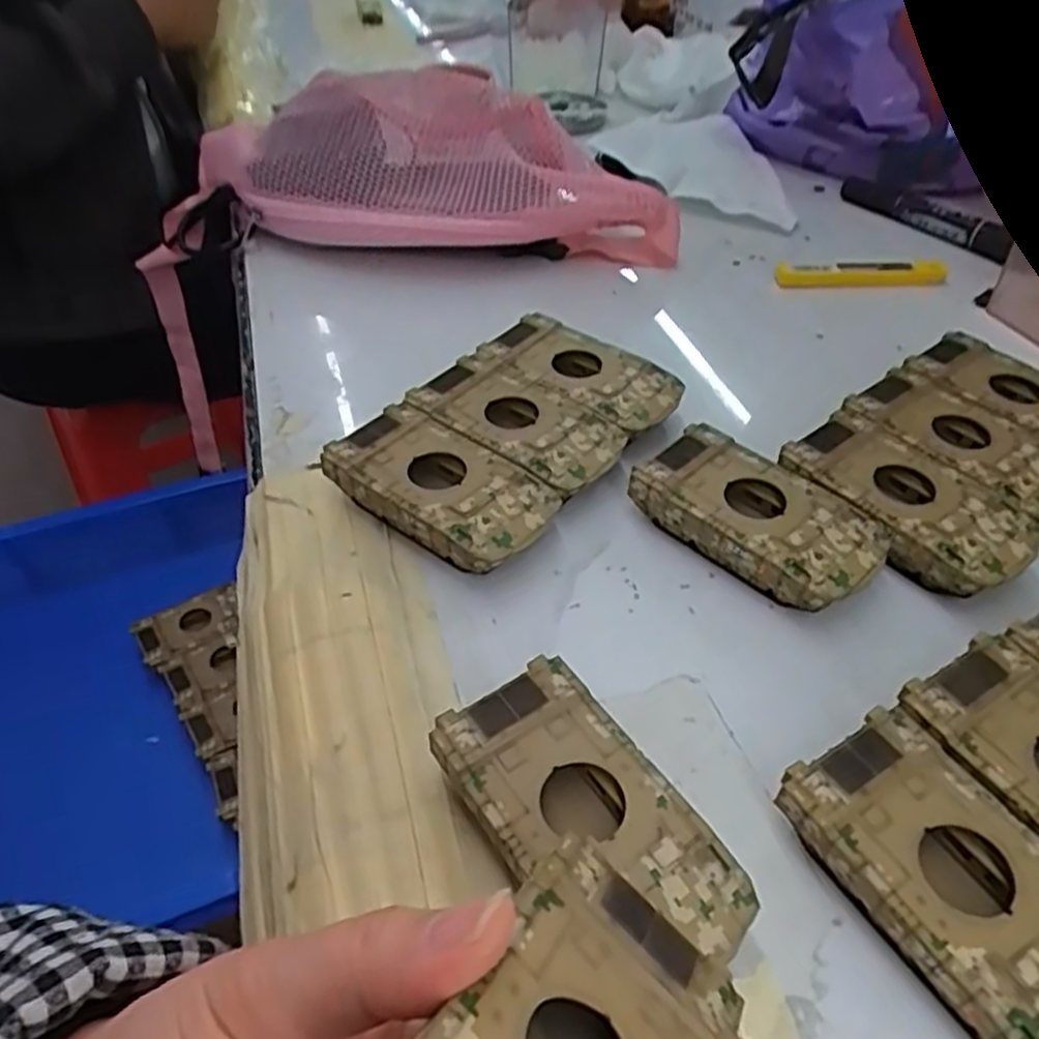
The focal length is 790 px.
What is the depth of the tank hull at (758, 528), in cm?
32.3
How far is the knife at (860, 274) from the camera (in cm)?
48.6
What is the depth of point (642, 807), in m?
0.218
